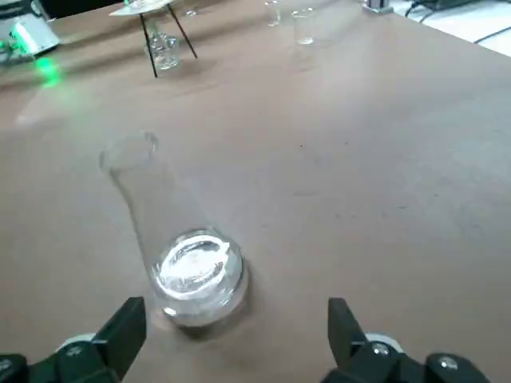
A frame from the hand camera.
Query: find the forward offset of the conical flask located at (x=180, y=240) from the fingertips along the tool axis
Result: 4.9in.
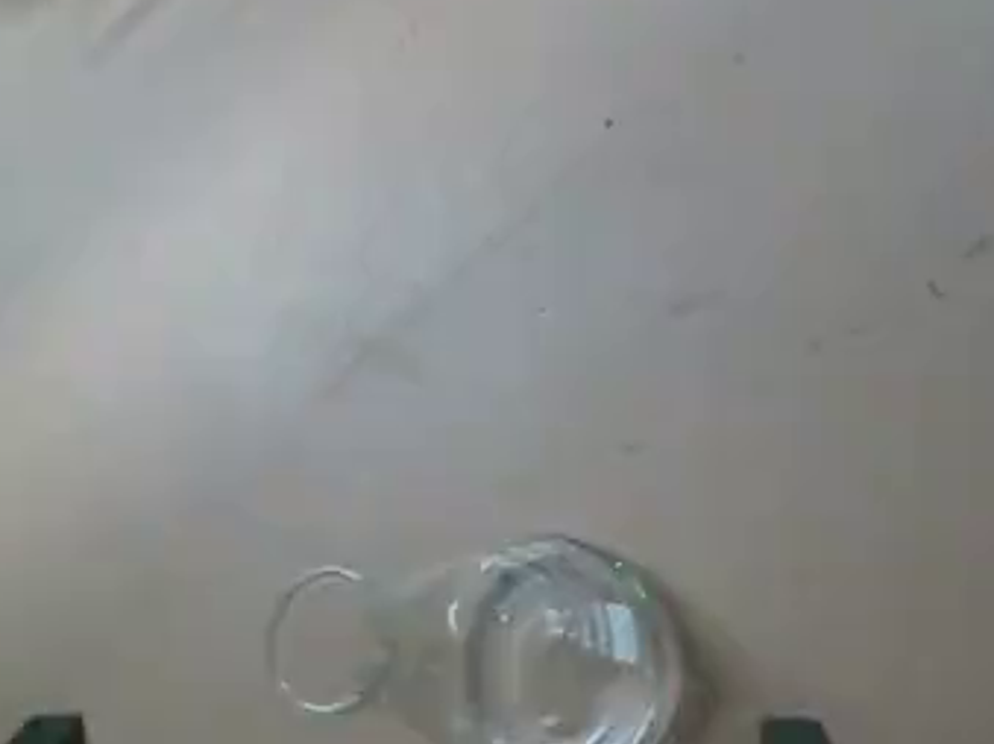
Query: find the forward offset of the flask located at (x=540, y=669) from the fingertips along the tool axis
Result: 9.3in.
